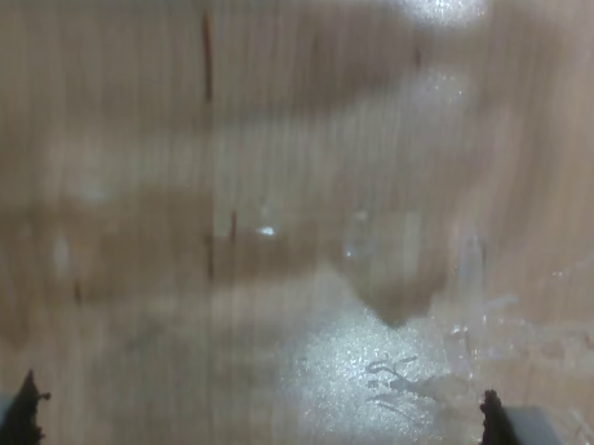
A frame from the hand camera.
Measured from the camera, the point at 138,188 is 154 mm away.
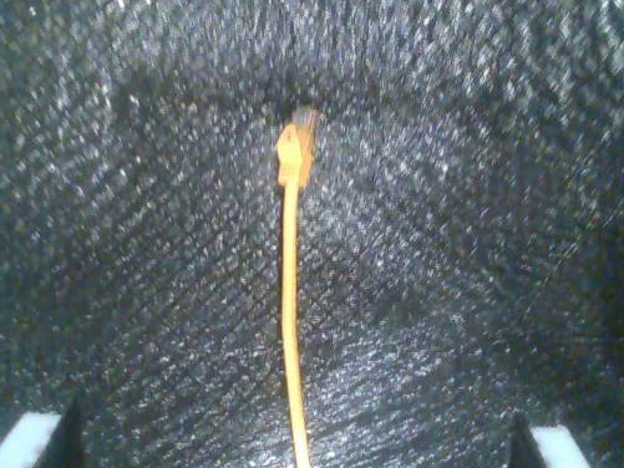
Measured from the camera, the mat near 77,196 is 335 mm away.
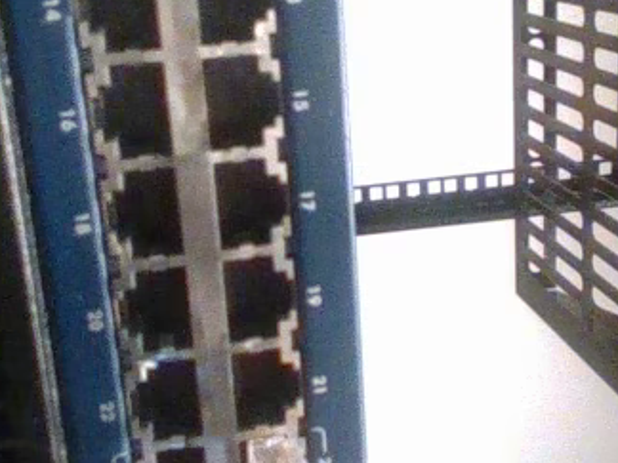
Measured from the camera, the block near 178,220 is 162 mm away.
